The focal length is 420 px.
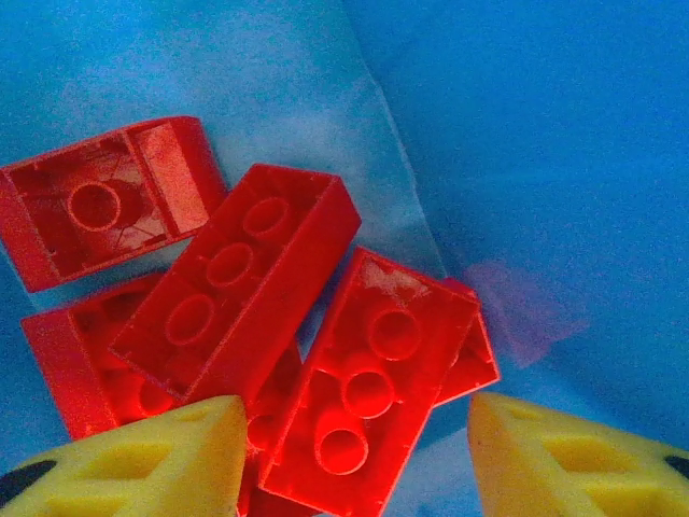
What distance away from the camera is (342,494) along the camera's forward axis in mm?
104

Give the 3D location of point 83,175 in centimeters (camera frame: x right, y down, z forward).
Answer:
(-7.2, -2.3, 11.3)

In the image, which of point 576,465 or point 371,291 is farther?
point 371,291

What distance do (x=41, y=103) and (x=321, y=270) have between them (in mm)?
98

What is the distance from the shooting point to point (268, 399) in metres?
0.12

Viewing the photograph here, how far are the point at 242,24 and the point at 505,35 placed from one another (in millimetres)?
91

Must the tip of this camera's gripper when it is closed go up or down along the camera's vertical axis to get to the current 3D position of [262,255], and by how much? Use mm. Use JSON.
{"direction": "up", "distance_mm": 36}

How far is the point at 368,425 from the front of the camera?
0.10 m

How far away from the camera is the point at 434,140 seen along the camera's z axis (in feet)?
0.37

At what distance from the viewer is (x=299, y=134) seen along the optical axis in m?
0.14

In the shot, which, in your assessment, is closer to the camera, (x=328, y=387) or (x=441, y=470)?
(x=328, y=387)

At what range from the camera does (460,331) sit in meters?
0.11

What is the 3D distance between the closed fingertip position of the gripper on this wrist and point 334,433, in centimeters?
1.3

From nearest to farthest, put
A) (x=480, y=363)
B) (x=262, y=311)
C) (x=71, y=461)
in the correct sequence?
(x=71, y=461) → (x=262, y=311) → (x=480, y=363)

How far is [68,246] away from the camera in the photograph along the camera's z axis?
0.11m

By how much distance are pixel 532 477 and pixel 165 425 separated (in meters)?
0.06

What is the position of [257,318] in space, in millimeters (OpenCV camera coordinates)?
(-21, 14, 97)

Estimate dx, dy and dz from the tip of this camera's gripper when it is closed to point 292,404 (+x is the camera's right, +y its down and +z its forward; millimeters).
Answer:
(-15, 1, 11)

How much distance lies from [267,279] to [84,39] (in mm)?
94

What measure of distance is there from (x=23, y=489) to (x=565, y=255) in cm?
9.2

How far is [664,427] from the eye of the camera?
7.2 centimetres

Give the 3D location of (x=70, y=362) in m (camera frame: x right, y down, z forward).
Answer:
(-0.070, 0.026, 0.105)

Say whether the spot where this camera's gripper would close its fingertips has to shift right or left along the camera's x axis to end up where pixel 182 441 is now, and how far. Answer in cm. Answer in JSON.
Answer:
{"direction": "left", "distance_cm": 2.9}

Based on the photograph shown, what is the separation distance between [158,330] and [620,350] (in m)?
0.10

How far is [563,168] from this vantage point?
0.07 meters

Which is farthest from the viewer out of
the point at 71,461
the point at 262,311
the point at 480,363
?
the point at 480,363

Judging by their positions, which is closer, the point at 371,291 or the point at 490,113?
the point at 490,113
